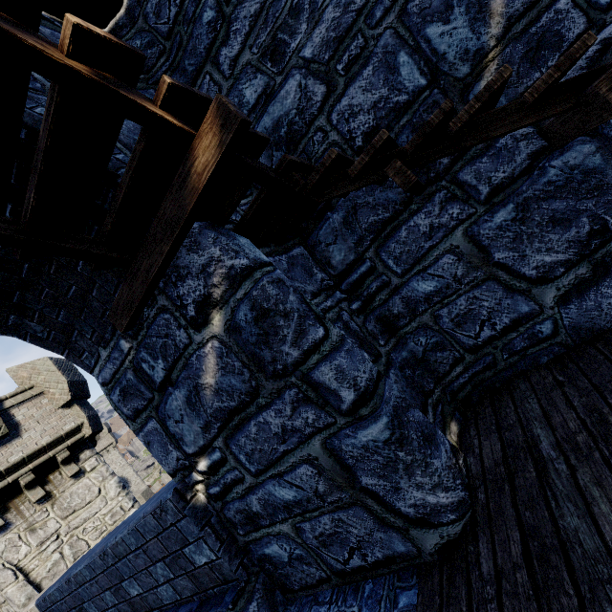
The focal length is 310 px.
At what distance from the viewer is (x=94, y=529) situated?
9.69 m

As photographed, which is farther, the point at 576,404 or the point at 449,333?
the point at 449,333

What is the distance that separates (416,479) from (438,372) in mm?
1500

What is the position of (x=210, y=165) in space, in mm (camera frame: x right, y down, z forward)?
(-522, -769, 1679)

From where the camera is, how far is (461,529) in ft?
6.40

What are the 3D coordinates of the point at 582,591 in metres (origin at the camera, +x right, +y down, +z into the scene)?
(1.25, 1.29, 1.38)

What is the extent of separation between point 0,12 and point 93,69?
303 millimetres

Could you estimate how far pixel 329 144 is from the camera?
309 cm

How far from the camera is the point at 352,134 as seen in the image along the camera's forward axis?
2.97 meters

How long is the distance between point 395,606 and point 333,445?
3.65 feet

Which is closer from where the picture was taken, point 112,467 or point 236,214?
point 236,214

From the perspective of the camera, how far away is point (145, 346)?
2.63 m

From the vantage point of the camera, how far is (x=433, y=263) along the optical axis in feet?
9.87

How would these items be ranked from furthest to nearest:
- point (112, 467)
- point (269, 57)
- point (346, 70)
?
point (112, 467) > point (269, 57) > point (346, 70)

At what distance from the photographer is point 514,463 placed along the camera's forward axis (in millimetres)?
2205

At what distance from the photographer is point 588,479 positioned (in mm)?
1745

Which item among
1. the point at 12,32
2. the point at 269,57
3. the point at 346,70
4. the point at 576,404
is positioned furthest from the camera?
the point at 269,57

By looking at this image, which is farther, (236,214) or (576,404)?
(236,214)

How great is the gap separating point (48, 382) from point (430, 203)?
13.5 meters

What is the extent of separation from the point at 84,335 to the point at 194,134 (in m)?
2.28

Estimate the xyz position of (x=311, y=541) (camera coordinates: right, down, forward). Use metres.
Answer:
(0.04, 1.92, 2.49)

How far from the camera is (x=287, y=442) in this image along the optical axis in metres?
2.28

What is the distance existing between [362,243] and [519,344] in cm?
179
